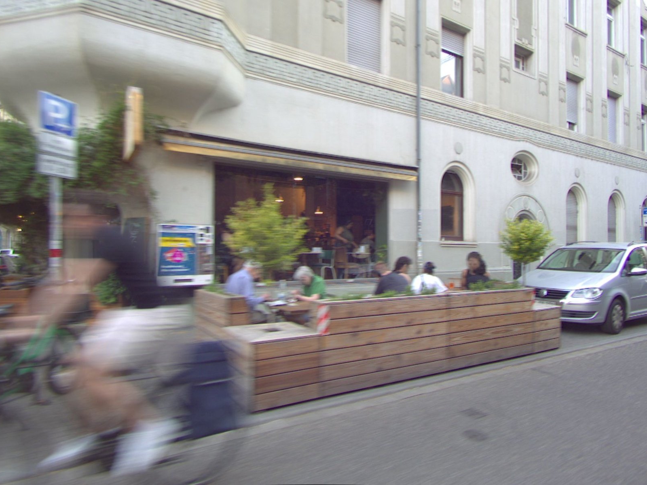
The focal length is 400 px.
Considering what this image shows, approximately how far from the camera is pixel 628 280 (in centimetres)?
764

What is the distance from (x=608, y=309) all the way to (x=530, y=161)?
23.4ft

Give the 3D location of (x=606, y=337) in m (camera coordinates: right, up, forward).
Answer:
(4.66, -1.50, 6.61)

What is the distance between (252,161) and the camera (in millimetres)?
7894

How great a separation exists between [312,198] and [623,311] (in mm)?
9657

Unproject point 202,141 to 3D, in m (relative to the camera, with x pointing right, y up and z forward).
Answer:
(-2.15, 1.72, 7.05)

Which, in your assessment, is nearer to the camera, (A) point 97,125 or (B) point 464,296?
(B) point 464,296

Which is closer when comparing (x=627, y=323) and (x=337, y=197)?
(x=627, y=323)

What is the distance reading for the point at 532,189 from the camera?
12985 mm

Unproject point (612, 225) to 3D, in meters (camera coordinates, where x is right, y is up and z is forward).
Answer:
(11.73, 0.66, 16.34)

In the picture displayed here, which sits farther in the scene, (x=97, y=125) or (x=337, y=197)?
(x=337, y=197)

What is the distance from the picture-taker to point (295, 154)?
805cm

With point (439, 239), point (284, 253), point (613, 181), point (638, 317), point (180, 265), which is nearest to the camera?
point (180, 265)

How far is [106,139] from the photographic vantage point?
20.8ft

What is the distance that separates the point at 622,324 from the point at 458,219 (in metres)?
4.80

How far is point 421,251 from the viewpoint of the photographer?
10.3 meters

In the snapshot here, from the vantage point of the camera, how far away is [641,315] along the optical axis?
8.47 metres

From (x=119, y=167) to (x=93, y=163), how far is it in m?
0.38

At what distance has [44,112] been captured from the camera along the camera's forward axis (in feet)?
14.8

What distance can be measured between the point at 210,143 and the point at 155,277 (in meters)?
5.40

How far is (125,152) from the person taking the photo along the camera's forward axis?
6.42m

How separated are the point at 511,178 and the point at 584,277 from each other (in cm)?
585

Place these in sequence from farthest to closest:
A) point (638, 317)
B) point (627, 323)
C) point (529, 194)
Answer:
point (529, 194) → point (638, 317) → point (627, 323)
